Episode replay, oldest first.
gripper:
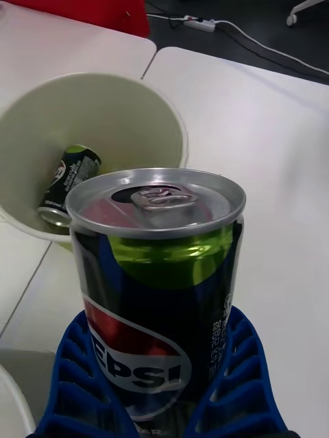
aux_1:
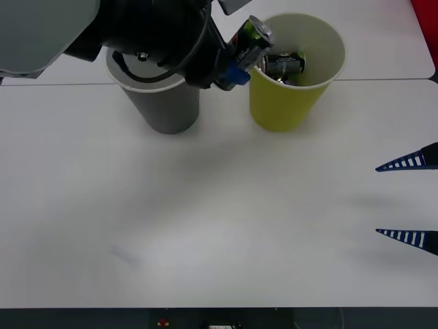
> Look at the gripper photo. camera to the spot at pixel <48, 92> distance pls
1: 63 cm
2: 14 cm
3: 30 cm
3
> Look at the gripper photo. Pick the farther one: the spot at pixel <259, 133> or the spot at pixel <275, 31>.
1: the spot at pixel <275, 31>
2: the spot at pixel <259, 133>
1
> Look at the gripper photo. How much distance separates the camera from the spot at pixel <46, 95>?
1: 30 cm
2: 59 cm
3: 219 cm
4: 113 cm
1
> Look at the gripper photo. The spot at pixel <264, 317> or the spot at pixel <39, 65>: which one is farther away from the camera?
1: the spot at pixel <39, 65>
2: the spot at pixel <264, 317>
1
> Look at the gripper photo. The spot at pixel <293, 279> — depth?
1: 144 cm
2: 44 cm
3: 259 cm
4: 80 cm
2
